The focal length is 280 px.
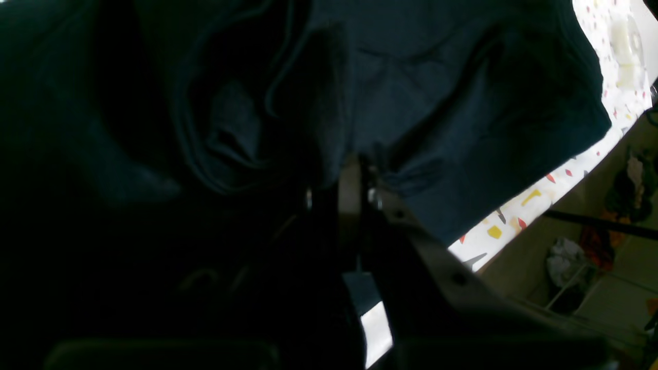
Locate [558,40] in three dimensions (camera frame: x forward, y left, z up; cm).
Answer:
(23.9, -19.4, 12.8)

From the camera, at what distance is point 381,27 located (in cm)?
16.8

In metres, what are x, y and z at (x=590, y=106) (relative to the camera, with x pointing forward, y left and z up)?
(0.262, -0.243, 0.078)

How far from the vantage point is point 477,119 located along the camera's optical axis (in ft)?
0.68

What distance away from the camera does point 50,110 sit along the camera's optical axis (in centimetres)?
9.7

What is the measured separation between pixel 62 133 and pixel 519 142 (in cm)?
29.0

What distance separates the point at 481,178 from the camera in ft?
0.72

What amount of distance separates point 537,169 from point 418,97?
0.479ft

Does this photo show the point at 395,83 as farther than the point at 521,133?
No

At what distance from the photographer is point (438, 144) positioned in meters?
0.19

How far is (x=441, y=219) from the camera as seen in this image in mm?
205

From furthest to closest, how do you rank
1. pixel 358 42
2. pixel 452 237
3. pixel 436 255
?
pixel 452 237, pixel 358 42, pixel 436 255

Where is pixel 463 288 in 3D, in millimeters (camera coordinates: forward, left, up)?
(62, -29, -23)

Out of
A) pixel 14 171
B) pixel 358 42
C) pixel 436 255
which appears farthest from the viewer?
pixel 358 42

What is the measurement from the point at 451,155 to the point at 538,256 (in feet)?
5.93

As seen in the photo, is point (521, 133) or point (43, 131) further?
point (521, 133)

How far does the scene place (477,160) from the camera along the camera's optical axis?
218mm

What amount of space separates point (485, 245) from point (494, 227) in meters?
0.02

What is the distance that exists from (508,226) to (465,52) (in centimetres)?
15.1

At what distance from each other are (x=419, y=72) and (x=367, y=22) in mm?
46

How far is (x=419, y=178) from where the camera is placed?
0.19m

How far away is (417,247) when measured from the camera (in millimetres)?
74

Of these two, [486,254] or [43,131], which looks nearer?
[43,131]
